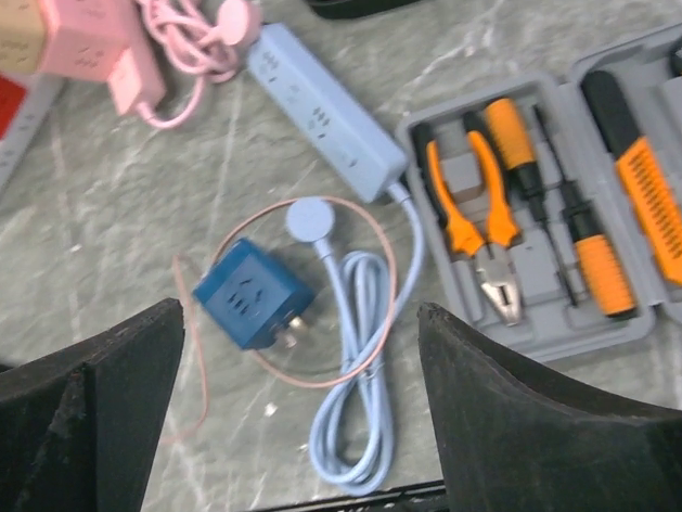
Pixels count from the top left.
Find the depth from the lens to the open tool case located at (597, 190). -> ~33.2 cm
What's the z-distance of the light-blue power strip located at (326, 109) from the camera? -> ~35.7 cm
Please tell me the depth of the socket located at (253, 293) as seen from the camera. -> ~33.1 cm
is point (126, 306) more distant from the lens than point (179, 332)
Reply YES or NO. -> YES
